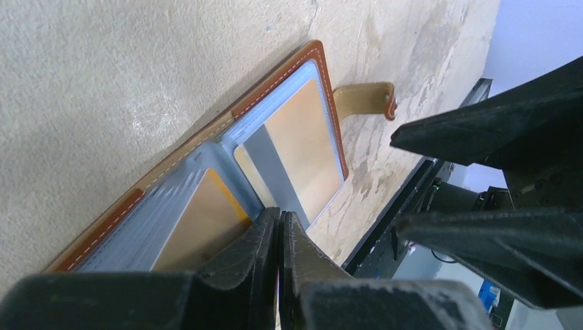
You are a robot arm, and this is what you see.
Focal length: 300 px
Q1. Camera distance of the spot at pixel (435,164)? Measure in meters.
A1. 0.430 m

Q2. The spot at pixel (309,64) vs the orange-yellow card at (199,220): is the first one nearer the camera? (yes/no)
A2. No

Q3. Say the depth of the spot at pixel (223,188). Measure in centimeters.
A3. 11.6 cm

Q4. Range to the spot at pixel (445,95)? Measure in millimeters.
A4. 377 mm

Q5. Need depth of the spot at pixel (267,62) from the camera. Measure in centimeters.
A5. 13.2 cm

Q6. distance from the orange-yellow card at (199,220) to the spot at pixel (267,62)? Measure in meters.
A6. 0.074 m

